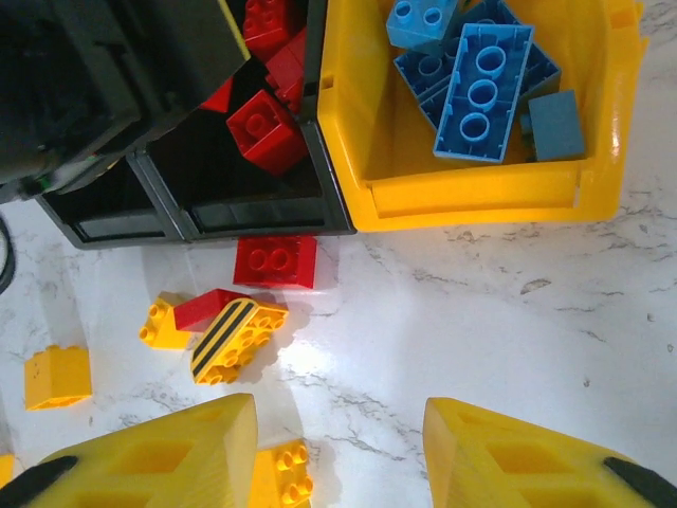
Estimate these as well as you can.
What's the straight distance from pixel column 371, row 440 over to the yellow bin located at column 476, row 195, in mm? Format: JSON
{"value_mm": 141}
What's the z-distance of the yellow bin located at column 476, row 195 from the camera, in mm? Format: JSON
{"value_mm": 192}
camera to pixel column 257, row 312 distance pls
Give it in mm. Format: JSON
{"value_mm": 242}
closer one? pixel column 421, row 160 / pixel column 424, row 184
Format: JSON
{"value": "pixel column 424, row 184"}
